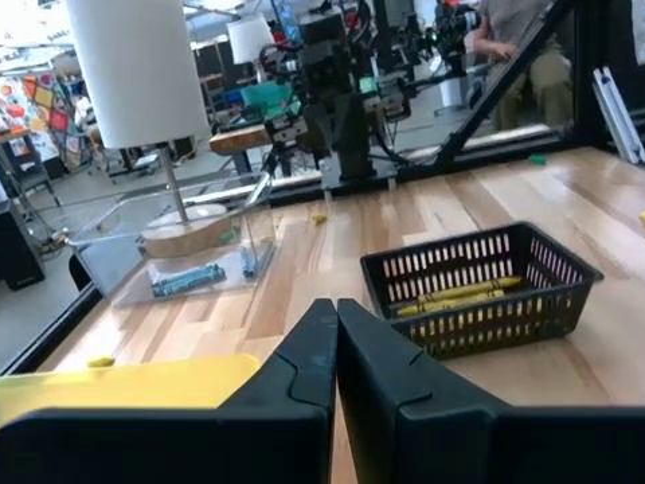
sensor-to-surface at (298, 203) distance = 30.5 inches.
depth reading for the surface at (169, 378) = 12.2 inches.
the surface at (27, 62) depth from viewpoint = 178.9 inches.
